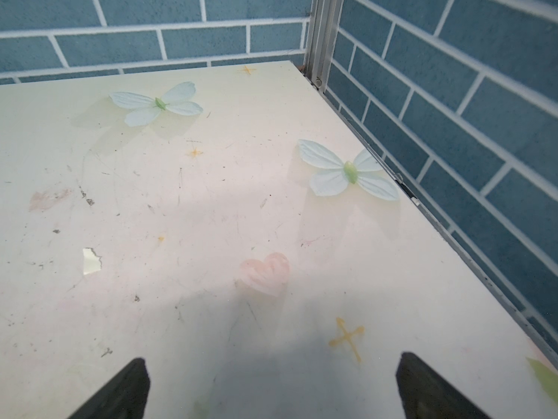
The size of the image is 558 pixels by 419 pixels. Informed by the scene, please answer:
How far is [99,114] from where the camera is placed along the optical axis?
0.29 metres

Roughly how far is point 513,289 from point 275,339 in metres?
0.23

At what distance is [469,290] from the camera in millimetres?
195

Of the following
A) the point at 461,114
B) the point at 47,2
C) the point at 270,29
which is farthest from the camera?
the point at 270,29

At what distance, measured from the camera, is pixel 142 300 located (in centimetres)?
16.3

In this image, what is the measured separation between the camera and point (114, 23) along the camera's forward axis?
323 millimetres

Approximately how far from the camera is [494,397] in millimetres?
151

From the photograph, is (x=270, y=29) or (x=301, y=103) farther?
(x=270, y=29)

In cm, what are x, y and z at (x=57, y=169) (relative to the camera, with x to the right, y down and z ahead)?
(-21.3, -3.5, 23.2)

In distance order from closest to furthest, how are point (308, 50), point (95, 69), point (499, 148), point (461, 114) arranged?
point (499, 148) → point (461, 114) → point (95, 69) → point (308, 50)

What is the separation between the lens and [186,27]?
0.36 m

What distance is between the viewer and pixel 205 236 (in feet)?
0.66

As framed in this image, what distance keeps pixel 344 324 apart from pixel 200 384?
0.10m

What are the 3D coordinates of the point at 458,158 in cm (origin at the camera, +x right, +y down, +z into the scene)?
(18.1, -4.7, 26.8)

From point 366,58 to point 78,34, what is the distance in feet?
1.24

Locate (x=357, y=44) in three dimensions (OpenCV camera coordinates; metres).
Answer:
(0.110, -0.217, 0.375)

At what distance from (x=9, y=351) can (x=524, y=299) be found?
1.277ft

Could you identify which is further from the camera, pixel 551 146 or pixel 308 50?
pixel 308 50

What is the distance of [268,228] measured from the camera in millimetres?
212

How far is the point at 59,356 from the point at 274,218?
16.6cm

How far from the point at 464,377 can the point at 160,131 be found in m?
0.33

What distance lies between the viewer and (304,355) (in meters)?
0.15

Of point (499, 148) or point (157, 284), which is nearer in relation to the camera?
point (157, 284)
